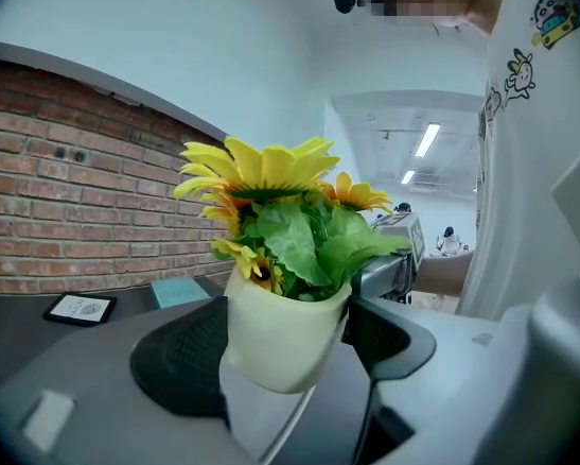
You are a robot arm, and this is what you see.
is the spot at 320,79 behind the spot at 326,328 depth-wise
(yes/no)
yes
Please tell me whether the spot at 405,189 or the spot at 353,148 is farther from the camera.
The spot at 405,189 is the farther one.
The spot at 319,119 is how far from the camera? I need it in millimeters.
Maybe 970 millimeters.
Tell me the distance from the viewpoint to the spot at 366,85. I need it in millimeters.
Estimated at 855 millimeters.
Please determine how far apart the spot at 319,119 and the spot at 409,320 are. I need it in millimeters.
About 1243 millimeters, straight-line.
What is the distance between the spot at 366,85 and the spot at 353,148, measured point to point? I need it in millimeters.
Close to 2698 millimeters.
